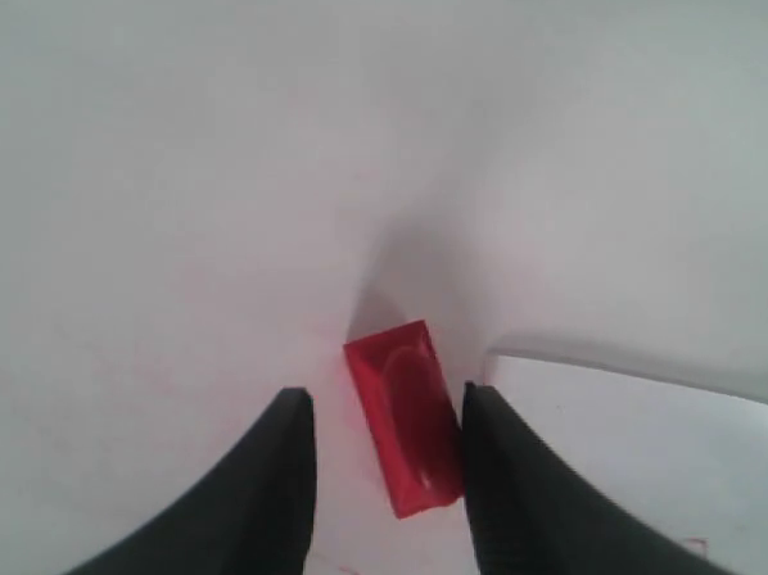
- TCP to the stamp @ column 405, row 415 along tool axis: 12 millimetres.
